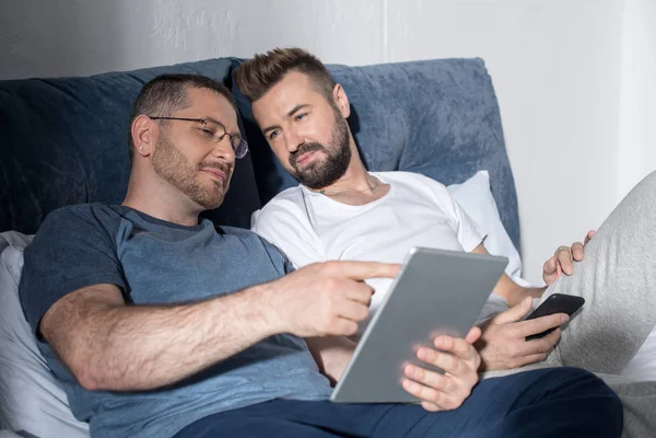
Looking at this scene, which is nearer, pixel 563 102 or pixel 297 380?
pixel 297 380

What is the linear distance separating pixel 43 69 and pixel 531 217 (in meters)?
1.98

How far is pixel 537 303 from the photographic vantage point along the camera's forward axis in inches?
75.0

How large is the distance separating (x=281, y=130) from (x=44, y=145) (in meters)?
0.58

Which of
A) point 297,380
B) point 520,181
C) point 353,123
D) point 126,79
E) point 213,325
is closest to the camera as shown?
point 213,325

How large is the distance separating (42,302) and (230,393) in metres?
0.31

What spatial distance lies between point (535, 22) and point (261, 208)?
1800mm

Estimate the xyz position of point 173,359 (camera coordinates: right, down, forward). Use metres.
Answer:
(-0.20, 0.18, 1.14)

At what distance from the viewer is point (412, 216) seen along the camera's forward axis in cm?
198

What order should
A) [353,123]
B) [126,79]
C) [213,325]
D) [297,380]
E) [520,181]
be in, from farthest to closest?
[520,181], [353,123], [126,79], [297,380], [213,325]

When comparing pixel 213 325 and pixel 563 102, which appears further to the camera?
pixel 563 102

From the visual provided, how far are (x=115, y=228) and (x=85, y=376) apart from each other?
14.1 inches

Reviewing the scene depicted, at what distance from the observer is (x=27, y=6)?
1960 mm

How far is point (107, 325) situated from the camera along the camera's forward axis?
45.9 inches

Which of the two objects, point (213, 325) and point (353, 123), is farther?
point (353, 123)

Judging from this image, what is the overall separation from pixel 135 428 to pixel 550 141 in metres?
2.47

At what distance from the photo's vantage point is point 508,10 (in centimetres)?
323

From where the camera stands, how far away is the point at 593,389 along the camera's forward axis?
4.23 feet

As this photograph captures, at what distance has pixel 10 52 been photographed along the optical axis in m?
1.95

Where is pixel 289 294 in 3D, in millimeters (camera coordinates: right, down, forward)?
(-48, 93, 1097)

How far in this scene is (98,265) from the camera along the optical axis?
4.32 ft

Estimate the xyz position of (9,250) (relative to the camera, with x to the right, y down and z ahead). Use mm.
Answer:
(-518, 51, 1436)

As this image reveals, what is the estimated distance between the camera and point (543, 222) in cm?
340
